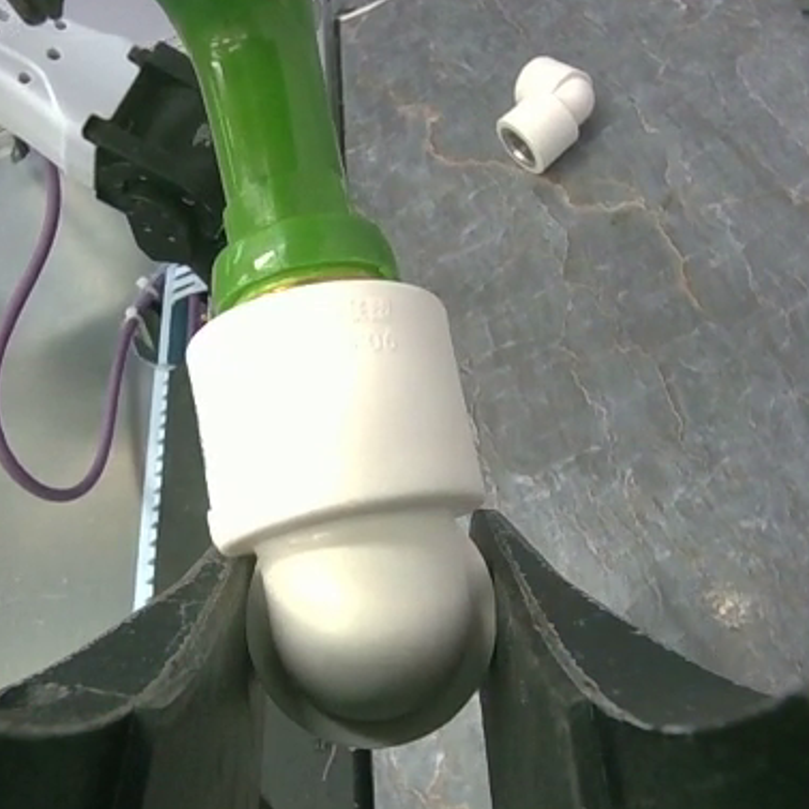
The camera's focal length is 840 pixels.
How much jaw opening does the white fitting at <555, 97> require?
3.9 centimeters
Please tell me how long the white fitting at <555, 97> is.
5.8 centimeters
